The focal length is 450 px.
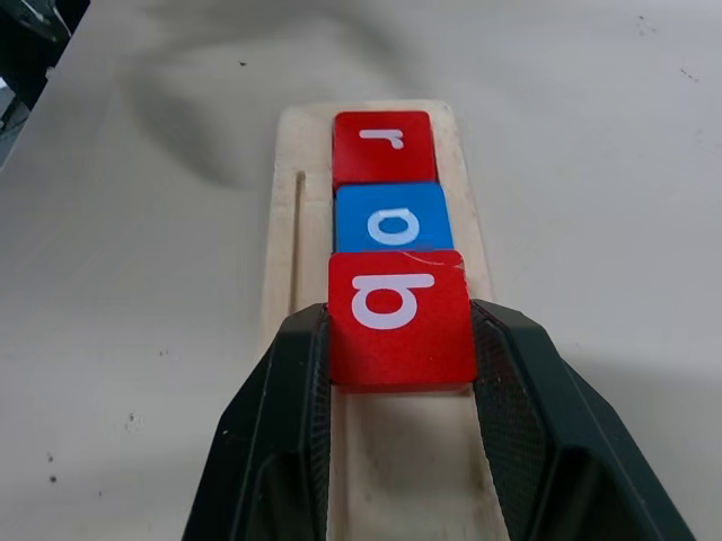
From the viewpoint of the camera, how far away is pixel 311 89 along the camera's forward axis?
168mm

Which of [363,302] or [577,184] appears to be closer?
[363,302]

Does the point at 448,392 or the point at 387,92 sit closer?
the point at 448,392

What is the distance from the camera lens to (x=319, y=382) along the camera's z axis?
7.2 cm

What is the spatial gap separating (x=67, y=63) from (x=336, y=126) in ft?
0.42

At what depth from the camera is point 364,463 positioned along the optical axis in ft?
0.32

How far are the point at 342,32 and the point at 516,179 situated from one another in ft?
0.33

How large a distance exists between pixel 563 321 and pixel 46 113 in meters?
0.19

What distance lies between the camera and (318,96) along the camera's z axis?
0.17m

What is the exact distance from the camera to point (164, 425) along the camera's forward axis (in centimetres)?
10.6

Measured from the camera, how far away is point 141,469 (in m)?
0.10

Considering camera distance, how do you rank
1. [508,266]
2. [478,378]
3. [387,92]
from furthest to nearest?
[387,92], [508,266], [478,378]

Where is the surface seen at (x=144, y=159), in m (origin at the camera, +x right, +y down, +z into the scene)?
(-0.072, -0.038, 0.153)

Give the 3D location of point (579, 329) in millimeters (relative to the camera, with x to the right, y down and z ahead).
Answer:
(58, 15, 115)

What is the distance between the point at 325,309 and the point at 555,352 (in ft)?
0.15

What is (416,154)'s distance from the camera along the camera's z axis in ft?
0.46

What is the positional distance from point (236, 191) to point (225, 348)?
54 mm

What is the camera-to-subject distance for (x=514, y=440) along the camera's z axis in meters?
0.07

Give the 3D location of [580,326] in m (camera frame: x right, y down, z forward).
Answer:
(0.059, 0.015, 0.115)

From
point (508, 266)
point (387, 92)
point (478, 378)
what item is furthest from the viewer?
point (387, 92)

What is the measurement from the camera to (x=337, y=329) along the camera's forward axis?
95 millimetres

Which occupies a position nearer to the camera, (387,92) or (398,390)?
(398,390)

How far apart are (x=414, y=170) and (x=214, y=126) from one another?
2.97 inches
